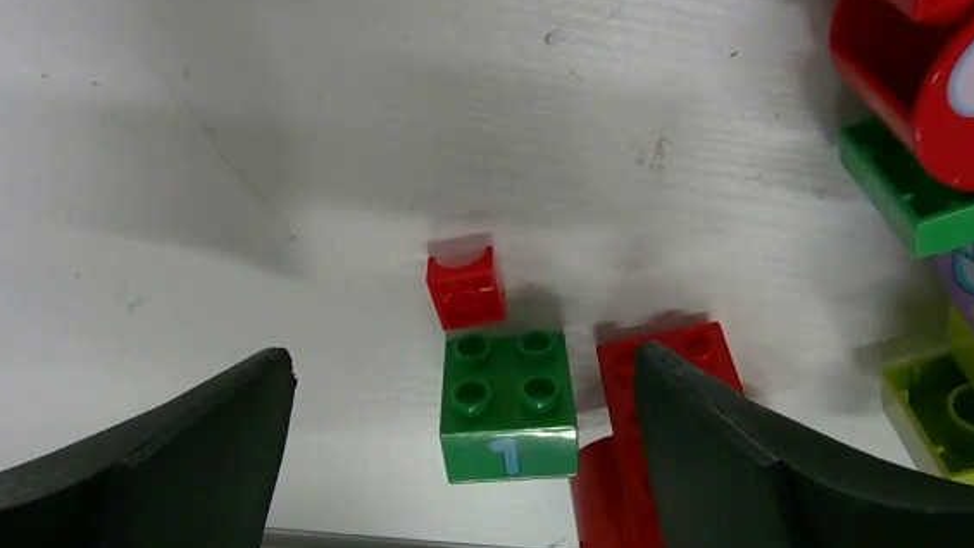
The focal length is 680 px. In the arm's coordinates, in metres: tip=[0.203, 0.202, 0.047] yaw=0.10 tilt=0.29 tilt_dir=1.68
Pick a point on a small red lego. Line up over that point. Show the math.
Small red lego: pixel (469, 298)
Going straight down, the gripper lands at: (464, 308)
Offset right in the picture: about 0.001 m
Offset up in the picture: about 0.003 m
Picture right, in the arm's axes = (cos(yaw), sin(yaw)) = (cos(0.10), sin(0.10)) = (0.995, 0.100)
Picture up, in the arm's axes = (-sin(yaw), cos(yaw)) = (-0.100, 0.995)
Move = offset right * picture right + offset up * picture up = 0.001 * (0.995, 0.100) + 0.003 * (-0.100, 0.995) = (0.001, 0.003) m
New position = tip + move = (0.203, 0.202) + (0.001, 0.003) = (0.204, 0.205) m
Distance to move = sqrt(0.001^2 + 0.003^2) = 0.003 m
Lined up before the move (within 0.02 m)? 0.003 < 0.02, so yes
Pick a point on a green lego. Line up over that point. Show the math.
Green lego: pixel (507, 402)
Going straight down, the gripper lands at: (464, 308)
Offset right in the picture: about 0.010 m
Offset up in the picture: about -0.015 m
Picture right, in the arm's axes = (cos(yaw), sin(yaw)) = (cos(0.10), sin(0.10)) = (0.995, 0.100)
Picture up, in the arm's axes = (-sin(yaw), cos(yaw)) = (-0.100, 0.995)
Move = offset right * picture right + offset up * picture up = 0.010 * (0.995, 0.100) + (-0.015) * (-0.100, 0.995) = (0.011, -0.014) m
New position = tip + move = (0.203, 0.202) + (0.011, -0.014) = (0.214, 0.188) m
Distance to move = sqrt(0.011^2 + (-0.014)^2) = 0.018 m
Lined up before the move (within 0.02 m)? 0.018 < 0.02, so yes
